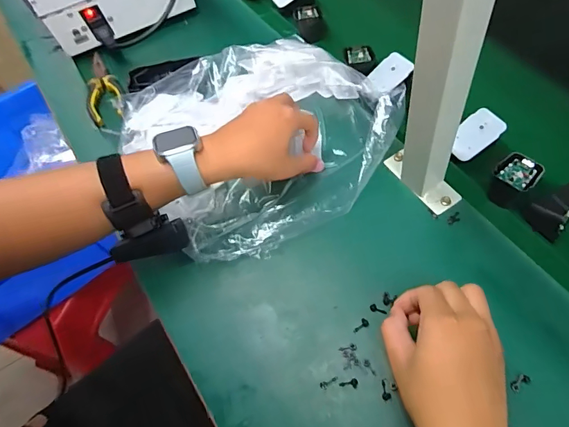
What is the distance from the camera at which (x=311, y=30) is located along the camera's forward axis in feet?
2.09

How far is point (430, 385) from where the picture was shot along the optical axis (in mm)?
261

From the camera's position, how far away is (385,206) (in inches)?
18.08

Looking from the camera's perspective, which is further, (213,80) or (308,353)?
(213,80)

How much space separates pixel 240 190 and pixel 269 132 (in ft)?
0.35

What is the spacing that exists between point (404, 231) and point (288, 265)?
0.14 meters

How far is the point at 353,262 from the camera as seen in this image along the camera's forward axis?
42.7cm

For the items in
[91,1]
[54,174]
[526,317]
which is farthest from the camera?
[91,1]

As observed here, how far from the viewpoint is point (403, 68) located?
53.2 cm

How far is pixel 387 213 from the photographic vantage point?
455 millimetres

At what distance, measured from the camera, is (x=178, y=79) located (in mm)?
574

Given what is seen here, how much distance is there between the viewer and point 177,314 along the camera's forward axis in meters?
0.43

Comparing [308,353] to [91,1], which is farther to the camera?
[91,1]

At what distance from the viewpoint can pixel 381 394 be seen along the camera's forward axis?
1.152ft

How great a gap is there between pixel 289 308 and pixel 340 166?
0.19 m

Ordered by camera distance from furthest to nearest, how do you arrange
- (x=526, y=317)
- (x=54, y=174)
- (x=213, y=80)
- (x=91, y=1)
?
(x=91, y=1) → (x=213, y=80) → (x=54, y=174) → (x=526, y=317)

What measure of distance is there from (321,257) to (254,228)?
0.08 meters

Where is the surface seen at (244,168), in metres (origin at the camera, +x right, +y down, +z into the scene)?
(-0.036, -0.044, 0.405)

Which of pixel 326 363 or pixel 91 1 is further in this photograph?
pixel 91 1

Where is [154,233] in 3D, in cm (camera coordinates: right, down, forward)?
(-12.8, 2.2, 42.9)

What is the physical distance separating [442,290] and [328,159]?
245 mm

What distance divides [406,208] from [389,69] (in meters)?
0.21

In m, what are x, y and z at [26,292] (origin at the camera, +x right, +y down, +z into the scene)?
(-0.408, 0.130, 0.714)
